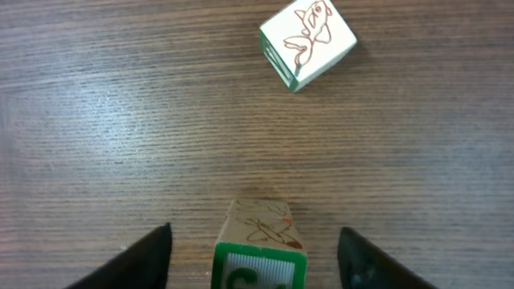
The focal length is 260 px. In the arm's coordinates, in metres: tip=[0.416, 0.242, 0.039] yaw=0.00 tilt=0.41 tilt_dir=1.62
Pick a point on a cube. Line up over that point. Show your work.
Cube: pixel (259, 262)
Going straight down, the gripper lands at: (253, 239)
Offset right in the picture ≈ 0.002 m
Offset up in the picture ≈ -0.003 m
Picture right, in the arm's axes = (cos(yaw), sin(yaw)) = (cos(0.00), sin(0.00)) = (1.000, 0.000)
Picture up, in the arm's axes = (-sin(yaw), cos(yaw)) = (0.000, 1.000)
Move = offset right · picture right + offset up · picture up = 0.002 · (1.000, 0.000) + (-0.003) · (0.000, 1.000) = (0.002, -0.003) m
Goal = tip + move = (0.416, 0.242) + (0.002, -0.003) = (0.418, 0.239) m
Length of the move = √(0.002² + (-0.003)²) = 0.004 m
Lined up before the move (within 0.02 m)? 0.004 < 0.02, so yes
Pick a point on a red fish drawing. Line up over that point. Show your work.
Red fish drawing: pixel (315, 16)
Going straight down, the gripper lands at: (253, 239)
Offset right in the picture ≈ 0.025 m
Offset up in the picture ≈ 0.088 m
Picture right, in the arm's axes = (cos(yaw), sin(yaw)) = (cos(0.00), sin(0.00)) = (1.000, 0.000)
Picture up, in the arm's axes = (-sin(yaw), cos(yaw)) = (0.000, 1.000)
Move = offset right · picture right + offset up · picture up = 0.025 · (1.000, 0.000) + 0.088 · (0.000, 1.000) = (0.025, 0.088) m
Goal = tip + move = (0.416, 0.242) + (0.025, 0.088) = (0.441, 0.330) m
Length of the move = √(0.025² + 0.088²) = 0.091 m
Lined up before the move (within 0.02 m)? 0.091 ≥ 0.02, so no
